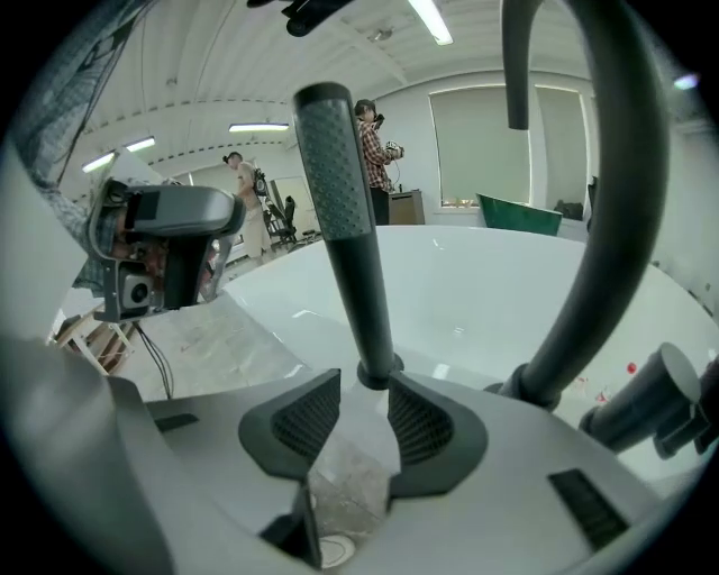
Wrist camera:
<question>distance from camera to point 271,140? (Unit: cm) A rough figure will do. Write numbers in words.</question>
<answer>Three hundred sixty-five centimetres</answer>
<question>From this vantage point, how far off is point 371,128? (Unit: cm) A rough figure will do. Write numbers in words.</question>
<answer>One hundred seven centimetres</answer>
<question>What's the depth of point 513,224 in this frame? (Unit: cm) A rough figure will do. Write numbers in words.</question>
<answer>One hundred ninety-seven centimetres</answer>
<question>Check whether the distance from the camera to point 415,158 is below 700 centimetres. Reply YES or NO.</question>
<answer>YES</answer>
